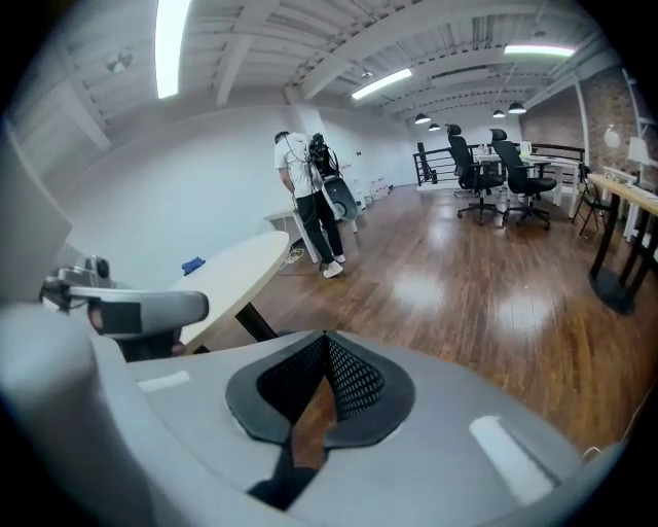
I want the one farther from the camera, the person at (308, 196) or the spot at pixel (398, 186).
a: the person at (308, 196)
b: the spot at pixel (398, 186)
b
